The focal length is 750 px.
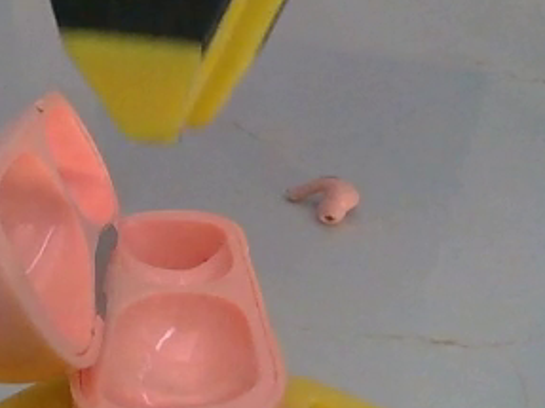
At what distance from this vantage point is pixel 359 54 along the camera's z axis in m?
0.489

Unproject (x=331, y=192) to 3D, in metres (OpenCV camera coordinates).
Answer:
(0.026, -0.006, 0.347)

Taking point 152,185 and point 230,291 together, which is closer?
point 230,291

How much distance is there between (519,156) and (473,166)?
0.096ft

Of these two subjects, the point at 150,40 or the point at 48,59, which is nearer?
the point at 150,40

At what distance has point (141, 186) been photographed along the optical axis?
358 millimetres

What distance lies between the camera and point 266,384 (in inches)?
2.79

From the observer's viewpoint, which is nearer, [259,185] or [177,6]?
[177,6]

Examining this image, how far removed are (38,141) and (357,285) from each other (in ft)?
0.805

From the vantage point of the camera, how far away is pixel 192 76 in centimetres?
17.5

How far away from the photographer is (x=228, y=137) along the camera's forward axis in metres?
0.398

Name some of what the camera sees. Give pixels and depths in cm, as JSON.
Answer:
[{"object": "hinged lid", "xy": [4, 272], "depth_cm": 6.1}]

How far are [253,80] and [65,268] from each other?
0.381m

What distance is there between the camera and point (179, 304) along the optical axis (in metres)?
0.077

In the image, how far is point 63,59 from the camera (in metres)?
0.454

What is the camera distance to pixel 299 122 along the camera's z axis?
16.39 inches

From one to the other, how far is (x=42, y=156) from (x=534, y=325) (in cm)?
26.6

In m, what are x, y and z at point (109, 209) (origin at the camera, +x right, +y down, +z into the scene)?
(-0.023, 0.001, 0.102)
